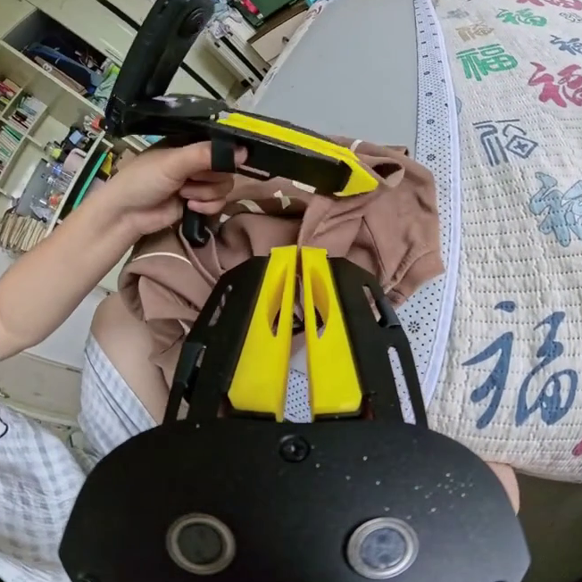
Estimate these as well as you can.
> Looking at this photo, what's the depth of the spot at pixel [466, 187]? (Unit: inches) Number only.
9.0
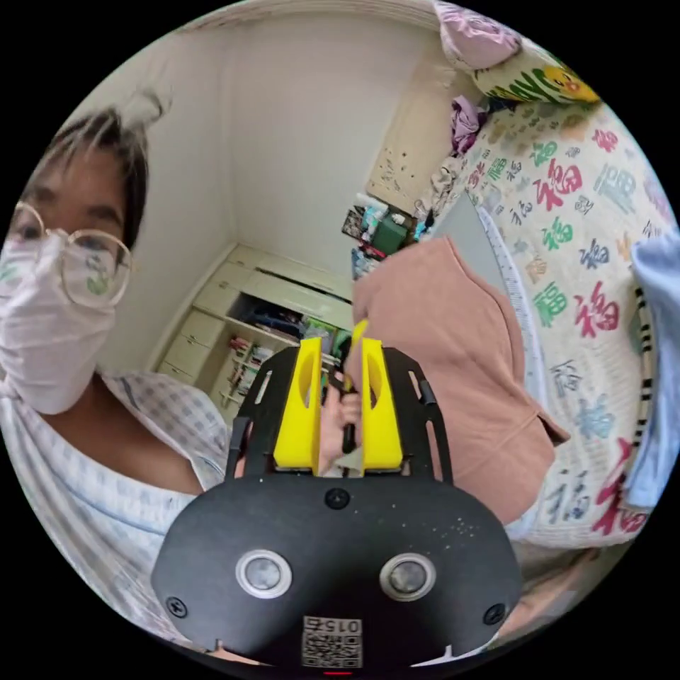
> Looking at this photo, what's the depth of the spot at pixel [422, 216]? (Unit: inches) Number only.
61.6
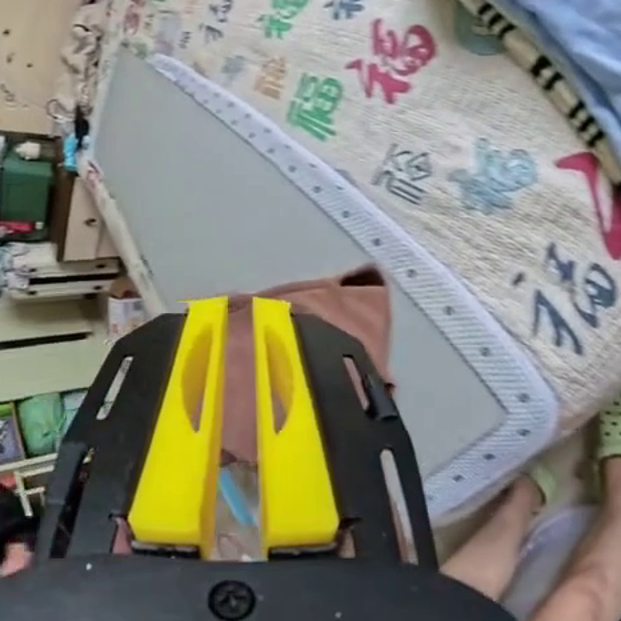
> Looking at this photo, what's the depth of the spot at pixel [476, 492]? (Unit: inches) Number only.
18.1
